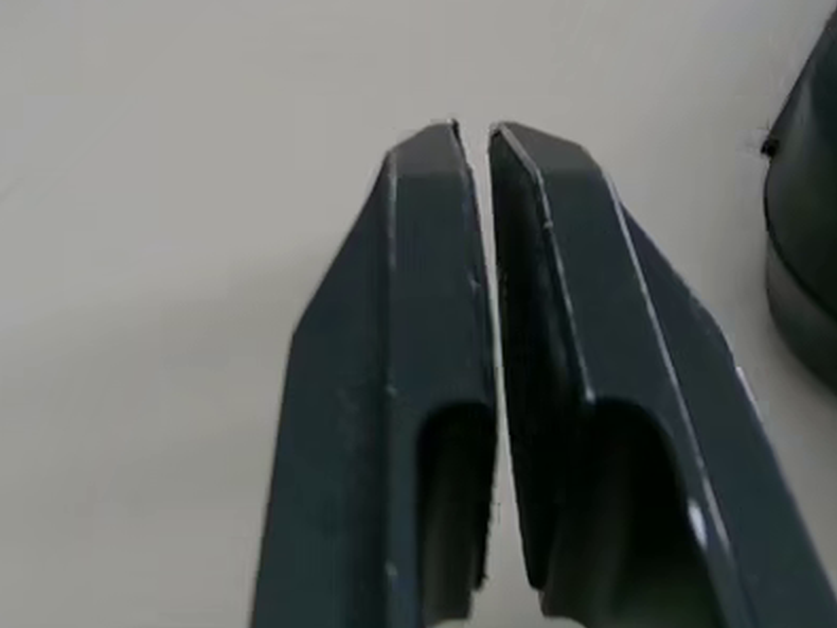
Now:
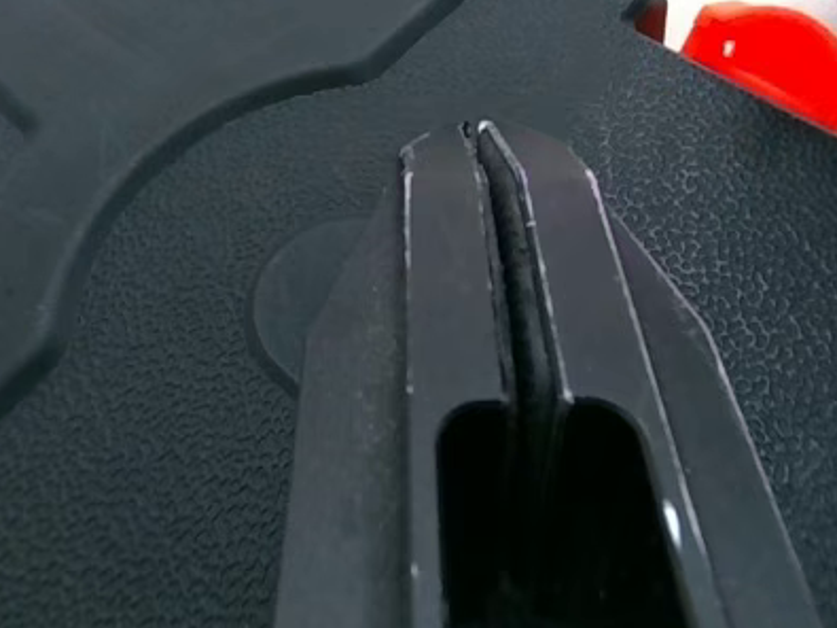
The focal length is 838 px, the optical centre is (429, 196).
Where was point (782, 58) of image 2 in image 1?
out of view
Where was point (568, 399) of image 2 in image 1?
on the gripper
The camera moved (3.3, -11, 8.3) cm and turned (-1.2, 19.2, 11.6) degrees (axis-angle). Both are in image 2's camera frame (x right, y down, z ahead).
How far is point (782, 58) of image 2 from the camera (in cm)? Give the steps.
Same point in image 1: out of view, so can't triangulate
Estimated depth ≈ 12.5 cm
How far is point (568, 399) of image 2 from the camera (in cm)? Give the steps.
Same point in image 1: it moves with the camera, so can't triangulate
Estimated depth ≈ 5.7 cm
